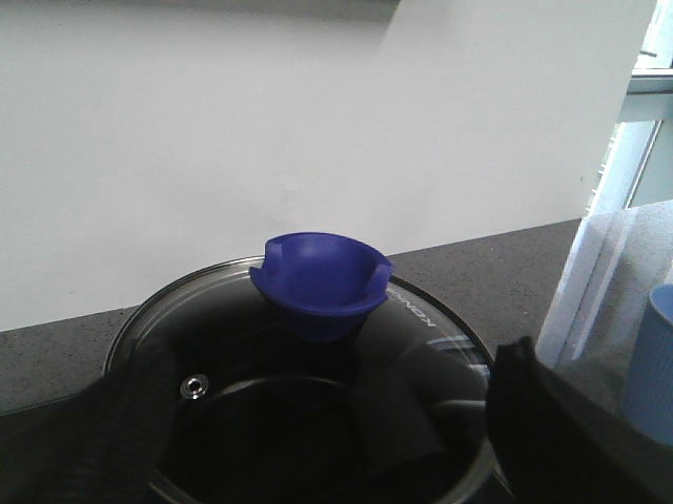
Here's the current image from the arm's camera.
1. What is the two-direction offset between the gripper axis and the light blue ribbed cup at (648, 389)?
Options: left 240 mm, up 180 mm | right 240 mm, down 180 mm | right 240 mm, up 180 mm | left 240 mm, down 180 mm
right 240 mm, down 180 mm
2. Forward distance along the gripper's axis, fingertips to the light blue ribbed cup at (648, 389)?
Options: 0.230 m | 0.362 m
0.230 m
